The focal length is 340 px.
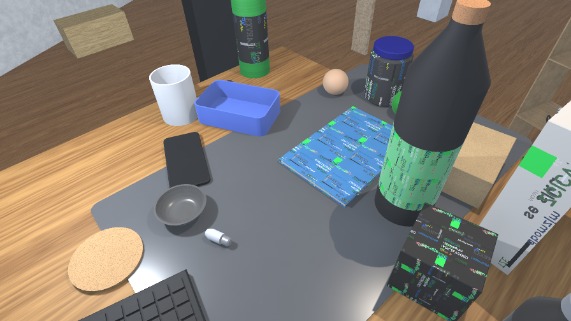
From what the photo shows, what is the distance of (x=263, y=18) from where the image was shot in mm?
744

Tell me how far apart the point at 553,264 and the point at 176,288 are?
51.1 cm

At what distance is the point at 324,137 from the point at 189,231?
0.988ft

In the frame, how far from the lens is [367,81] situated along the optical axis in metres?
0.720

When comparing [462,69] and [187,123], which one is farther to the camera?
[187,123]

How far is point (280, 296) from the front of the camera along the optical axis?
17.25 inches

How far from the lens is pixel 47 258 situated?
0.489 m

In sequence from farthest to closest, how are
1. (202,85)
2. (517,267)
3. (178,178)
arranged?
(202,85), (178,178), (517,267)

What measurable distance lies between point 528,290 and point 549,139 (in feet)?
0.732

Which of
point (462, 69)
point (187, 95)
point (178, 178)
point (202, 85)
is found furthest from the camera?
point (202, 85)

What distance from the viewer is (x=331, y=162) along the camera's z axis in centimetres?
59.8

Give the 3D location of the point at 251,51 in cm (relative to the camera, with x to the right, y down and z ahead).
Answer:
(-7.9, -25.2, 78.1)

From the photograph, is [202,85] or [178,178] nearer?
[178,178]

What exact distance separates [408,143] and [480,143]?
0.714 ft

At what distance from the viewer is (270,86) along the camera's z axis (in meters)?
0.803

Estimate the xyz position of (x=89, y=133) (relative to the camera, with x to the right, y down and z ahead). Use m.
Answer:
(-0.403, -0.056, 0.692)

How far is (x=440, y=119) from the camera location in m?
0.369

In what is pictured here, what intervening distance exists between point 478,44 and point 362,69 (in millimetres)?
523

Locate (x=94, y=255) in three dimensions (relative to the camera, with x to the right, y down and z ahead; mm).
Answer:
(-274, 137, 483)

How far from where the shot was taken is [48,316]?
1.409ft

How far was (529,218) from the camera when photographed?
391 millimetres

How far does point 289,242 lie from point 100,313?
0.256m
